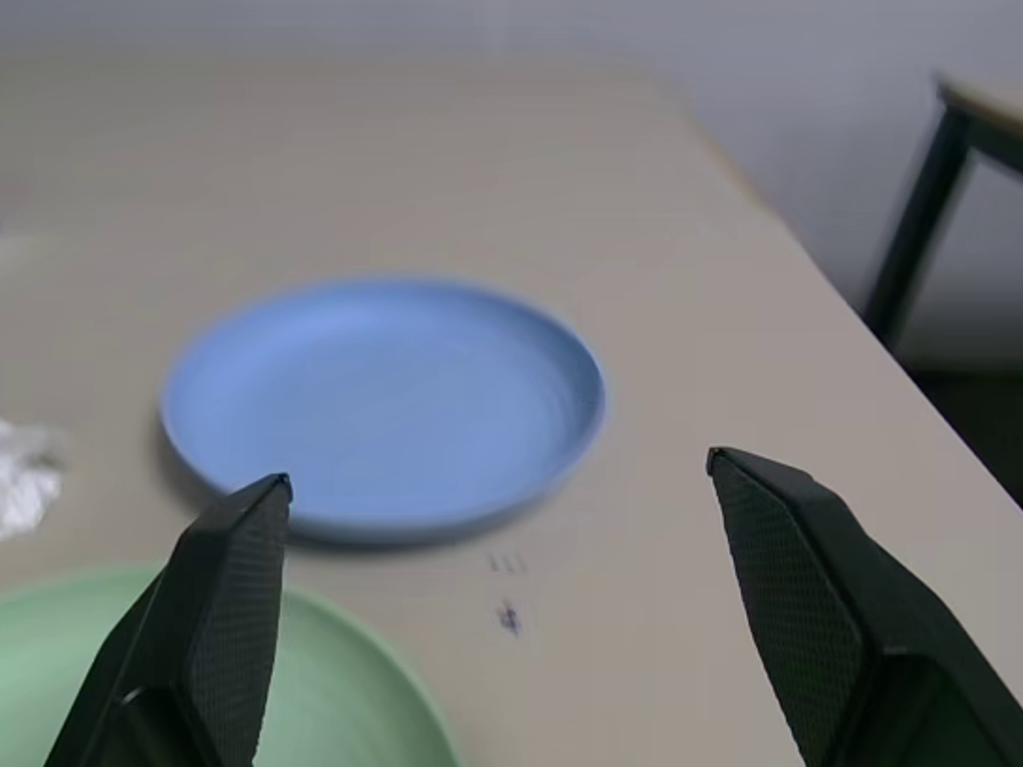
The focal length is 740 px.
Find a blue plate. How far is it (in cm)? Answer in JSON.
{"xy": [424, 405], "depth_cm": 34.4}
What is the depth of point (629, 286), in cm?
45.7
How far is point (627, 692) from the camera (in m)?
0.229
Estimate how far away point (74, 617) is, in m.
0.243
